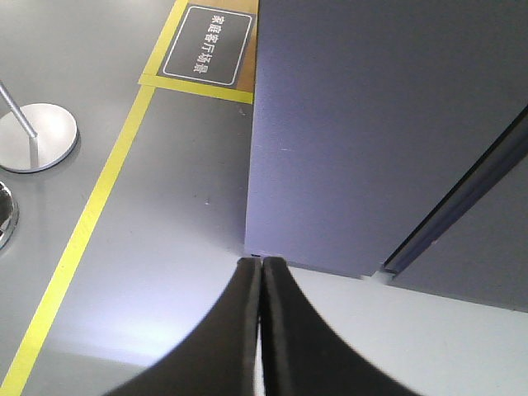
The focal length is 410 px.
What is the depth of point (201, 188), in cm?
130.3
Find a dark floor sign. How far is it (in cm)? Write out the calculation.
Location: (209, 41)
Opposite edges: (173, 38), (243, 52)
Span in pixels = √((243 - 173)² + (52 - 38)²) = 71 px
Physical span ≈ 29.1 cm
Depth = focal length × physical span / span in pixels = 410 × 29.1 / 71 = 168.0 cm
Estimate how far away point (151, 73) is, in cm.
155.9
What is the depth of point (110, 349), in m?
1.038
